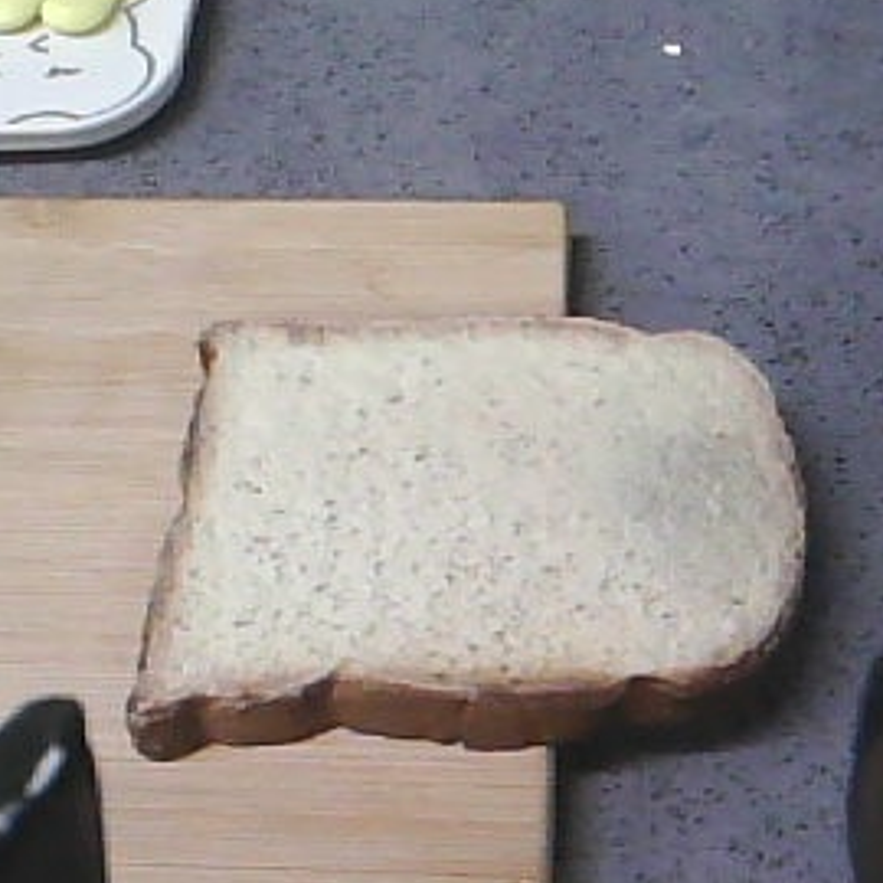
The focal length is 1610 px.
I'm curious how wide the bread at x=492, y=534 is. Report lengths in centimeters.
13.6 cm
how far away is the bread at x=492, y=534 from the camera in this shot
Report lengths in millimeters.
342 mm
